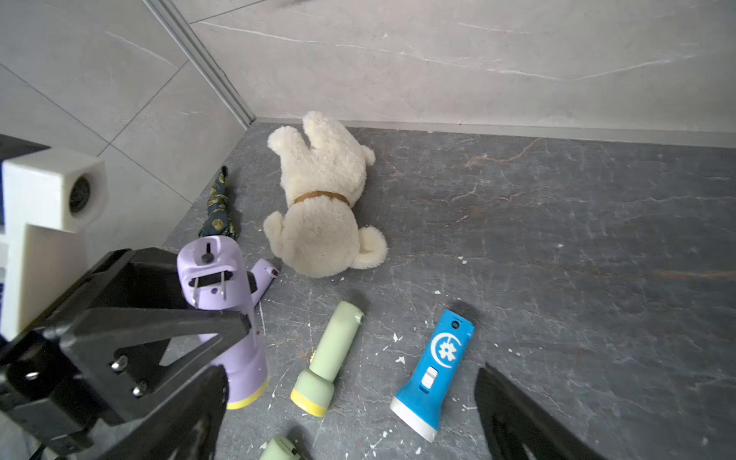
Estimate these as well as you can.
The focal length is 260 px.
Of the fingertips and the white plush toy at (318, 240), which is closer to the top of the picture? The white plush toy at (318, 240).
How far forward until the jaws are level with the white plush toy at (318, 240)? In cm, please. 22.5 centimetres.
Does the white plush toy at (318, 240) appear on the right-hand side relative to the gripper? No.
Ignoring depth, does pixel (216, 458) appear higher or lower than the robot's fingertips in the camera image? Lower.
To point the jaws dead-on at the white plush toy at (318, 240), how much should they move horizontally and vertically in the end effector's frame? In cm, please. Left: 4.9 centimetres and down: 6.9 centimetres.
